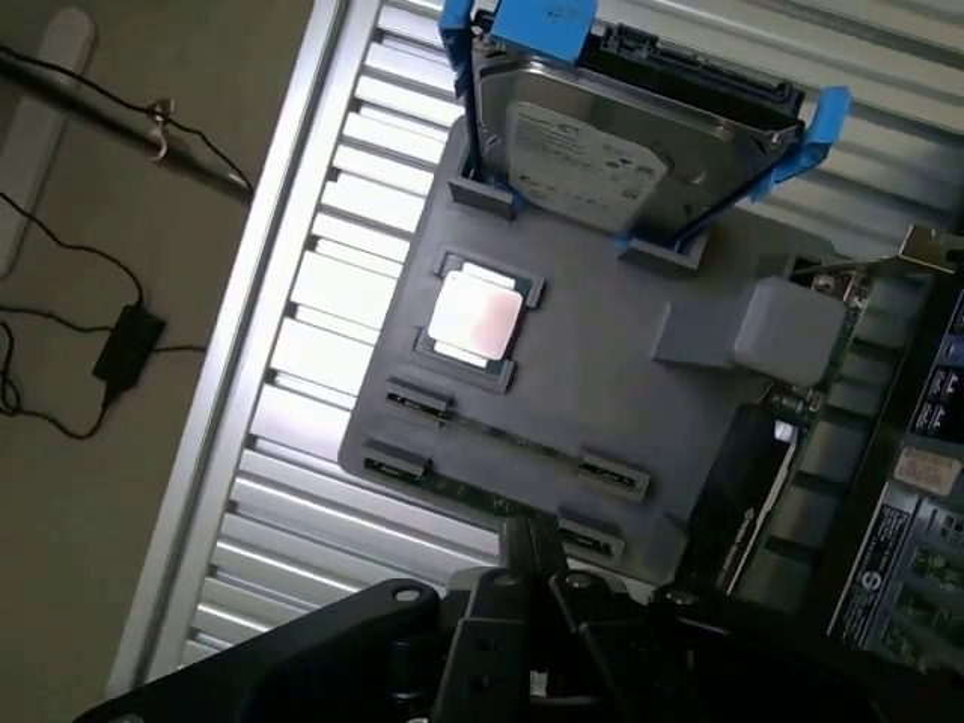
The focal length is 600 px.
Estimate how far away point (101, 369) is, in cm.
121.7
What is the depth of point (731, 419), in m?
0.319
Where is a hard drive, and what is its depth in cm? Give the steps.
Location: (588, 143)
Edge pixels: (473, 81), (760, 177)
Apparent span = sqrt((760 - 473)**2 + (177 - 81)**2) = 303 px
Actual span ~ 10.0 cm
Distance = focal length * actual span / apparent span = 600 * 10.0 / 303 = 19.8 cm
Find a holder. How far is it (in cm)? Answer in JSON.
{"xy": [603, 408], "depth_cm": 32.2}
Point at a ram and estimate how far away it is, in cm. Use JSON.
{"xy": [505, 437], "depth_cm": 32.3}
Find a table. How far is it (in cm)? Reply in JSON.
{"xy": [303, 323], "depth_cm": 33.8}
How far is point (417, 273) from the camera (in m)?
0.324
